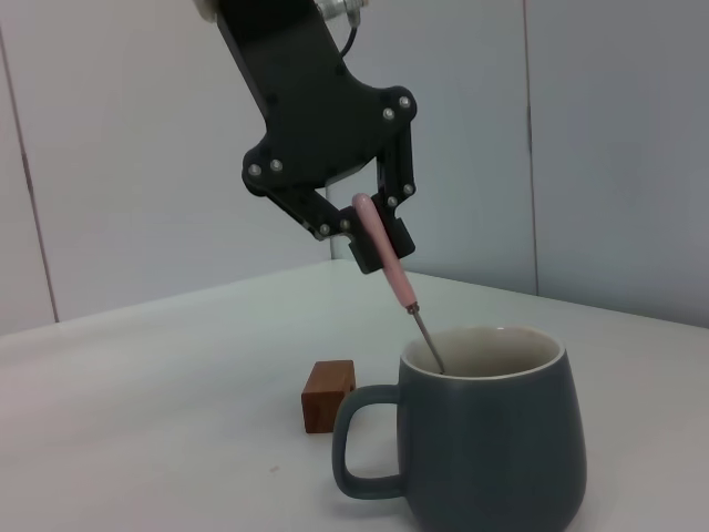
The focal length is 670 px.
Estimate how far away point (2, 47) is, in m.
0.746
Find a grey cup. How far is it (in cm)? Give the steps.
Pixel: (493, 449)
Edge pixels: (334, 429), (582, 429)
Apparent size = 582 − 334 = 248 px
Actual size ≈ 12.0 cm
Distance from the camera = focal length × actual size ÷ apparent size = 670 × 12.0 ÷ 248 = 32.4 cm
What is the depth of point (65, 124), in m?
0.798
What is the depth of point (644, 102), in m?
0.618
